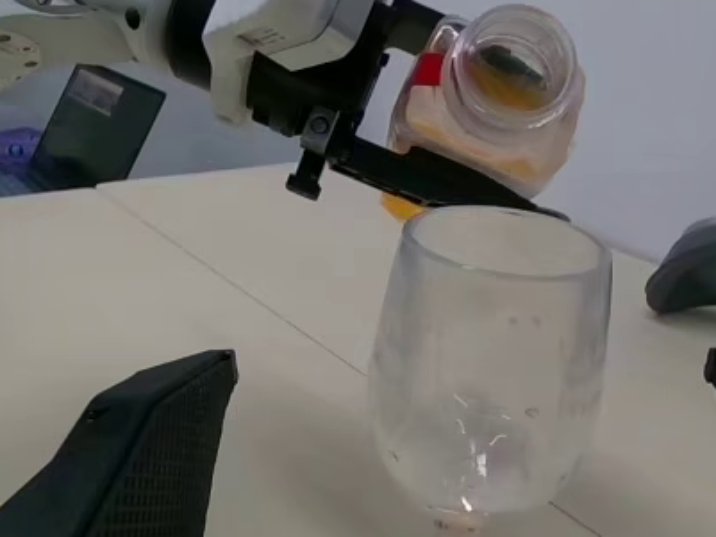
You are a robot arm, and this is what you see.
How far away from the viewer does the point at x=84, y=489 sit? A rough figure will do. 6 cm.
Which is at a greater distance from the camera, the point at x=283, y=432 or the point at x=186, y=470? The point at x=283, y=432.
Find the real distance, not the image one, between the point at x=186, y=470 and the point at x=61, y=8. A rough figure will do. 20 cm.
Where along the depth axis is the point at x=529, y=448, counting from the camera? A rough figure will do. 19 cm.
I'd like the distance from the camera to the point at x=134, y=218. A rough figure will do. 67 cm.
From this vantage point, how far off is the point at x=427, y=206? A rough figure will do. 23 cm.
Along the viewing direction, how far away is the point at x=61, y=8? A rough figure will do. 24 cm.
